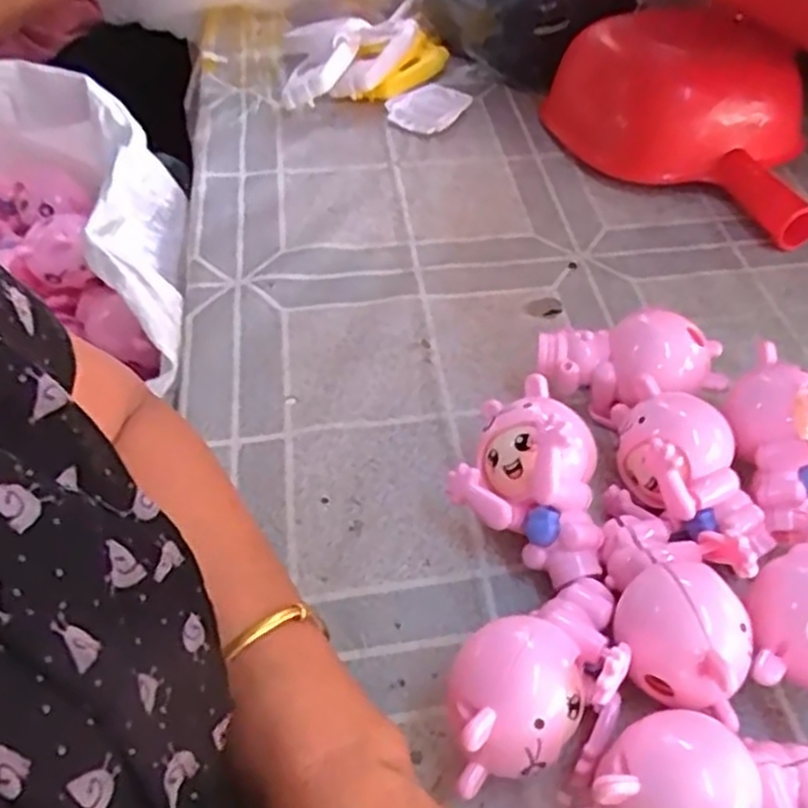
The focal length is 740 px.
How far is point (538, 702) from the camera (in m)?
0.264
